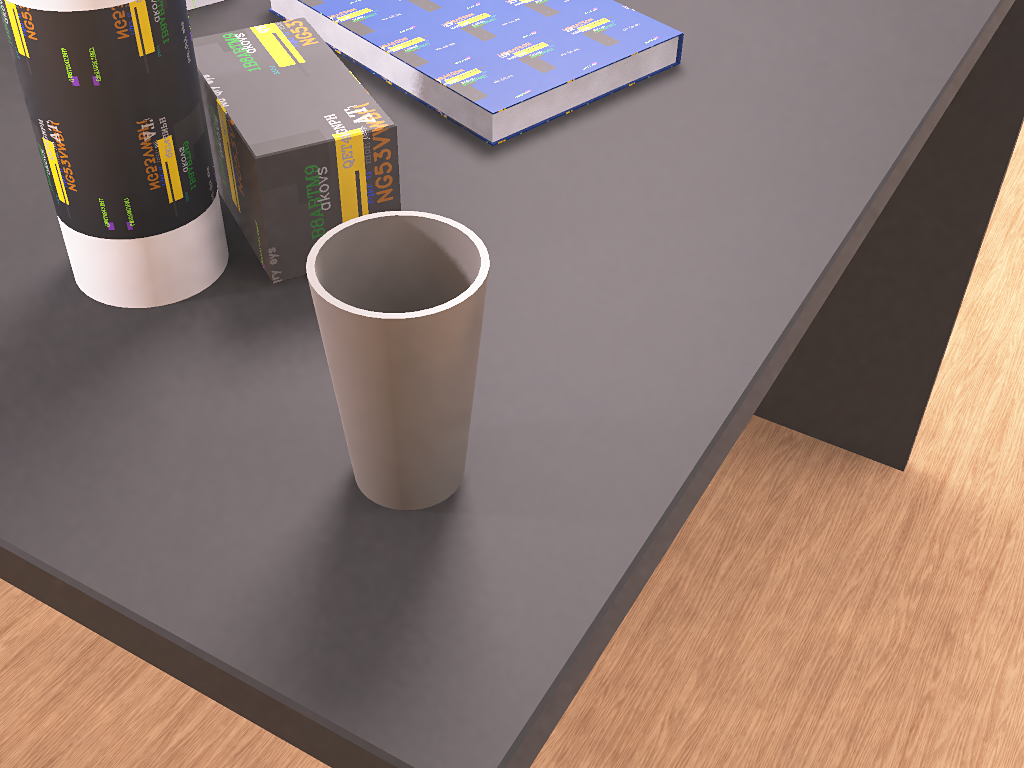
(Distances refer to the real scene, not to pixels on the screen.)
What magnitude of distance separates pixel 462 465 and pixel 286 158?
17.4 centimetres

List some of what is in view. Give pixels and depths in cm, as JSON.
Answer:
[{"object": "cup", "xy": [402, 356], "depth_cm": 41.7}]

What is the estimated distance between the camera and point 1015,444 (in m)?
1.717

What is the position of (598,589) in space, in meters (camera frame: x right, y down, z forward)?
(0.033, 0.078, 0.454)

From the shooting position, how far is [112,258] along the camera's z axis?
55.7 centimetres

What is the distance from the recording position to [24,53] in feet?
1.629

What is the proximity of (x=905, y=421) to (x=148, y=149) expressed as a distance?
4.279 feet

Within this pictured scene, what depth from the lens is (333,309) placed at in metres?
0.411

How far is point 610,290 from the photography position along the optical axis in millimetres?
594

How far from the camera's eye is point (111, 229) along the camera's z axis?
1.791 feet

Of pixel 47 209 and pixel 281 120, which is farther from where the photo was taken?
pixel 47 209

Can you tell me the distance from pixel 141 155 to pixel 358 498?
182 mm

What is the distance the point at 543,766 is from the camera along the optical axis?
1322 mm

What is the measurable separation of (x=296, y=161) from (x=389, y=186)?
52mm

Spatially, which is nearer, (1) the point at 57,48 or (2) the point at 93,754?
(1) the point at 57,48

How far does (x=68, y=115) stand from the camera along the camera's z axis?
508mm

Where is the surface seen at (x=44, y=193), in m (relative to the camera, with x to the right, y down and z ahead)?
(-0.254, -0.103, 0.649)
